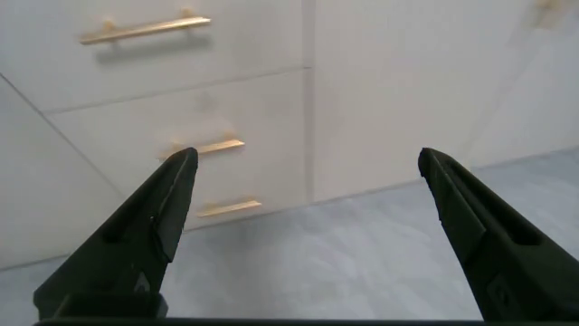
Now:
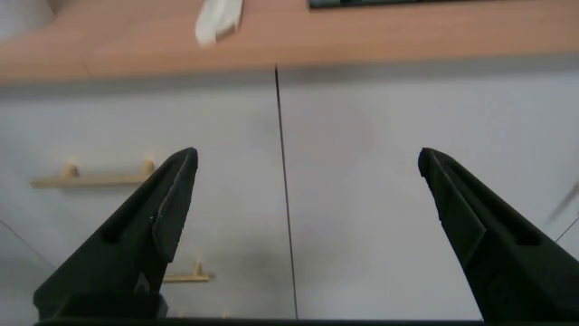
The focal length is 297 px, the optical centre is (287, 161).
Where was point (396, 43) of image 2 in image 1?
out of view
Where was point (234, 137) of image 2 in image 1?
out of view
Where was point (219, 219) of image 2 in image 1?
[241, 92]
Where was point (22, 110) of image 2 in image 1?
out of view
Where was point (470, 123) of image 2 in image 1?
out of view
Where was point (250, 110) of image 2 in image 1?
out of view
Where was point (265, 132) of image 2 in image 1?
out of view
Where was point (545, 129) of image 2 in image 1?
out of view
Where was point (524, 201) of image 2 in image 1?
[481, 46]
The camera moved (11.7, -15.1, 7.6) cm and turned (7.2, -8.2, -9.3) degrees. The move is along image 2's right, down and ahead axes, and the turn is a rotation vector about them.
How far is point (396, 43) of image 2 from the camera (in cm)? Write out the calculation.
Match in image 1: out of view, so can't triangulate
Depth by eye ≈ 25.9 cm
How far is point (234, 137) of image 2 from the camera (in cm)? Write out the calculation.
Match in image 1: out of view, so can't triangulate
Depth by eye ≈ 34.5 cm
